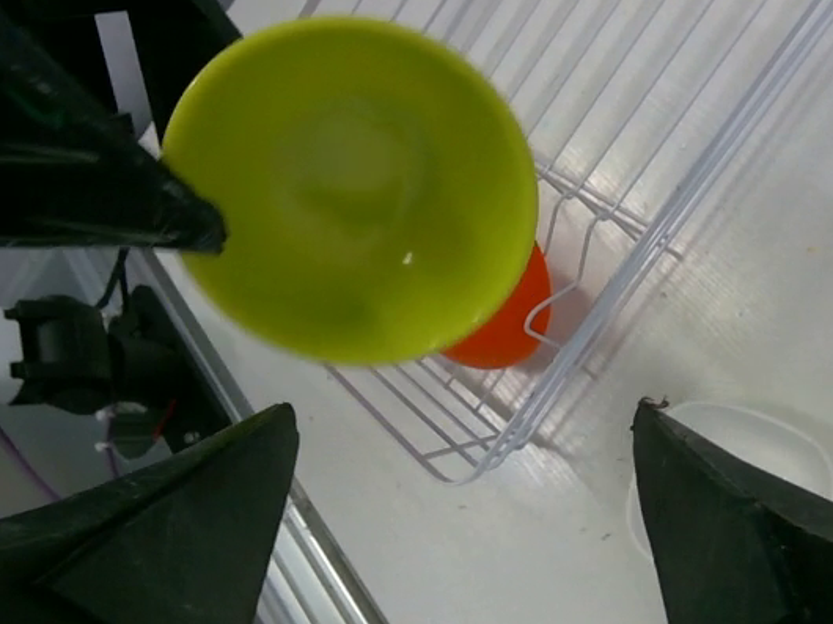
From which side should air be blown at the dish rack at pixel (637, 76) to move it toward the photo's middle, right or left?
right
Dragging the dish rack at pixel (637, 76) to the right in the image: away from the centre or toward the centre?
away from the centre
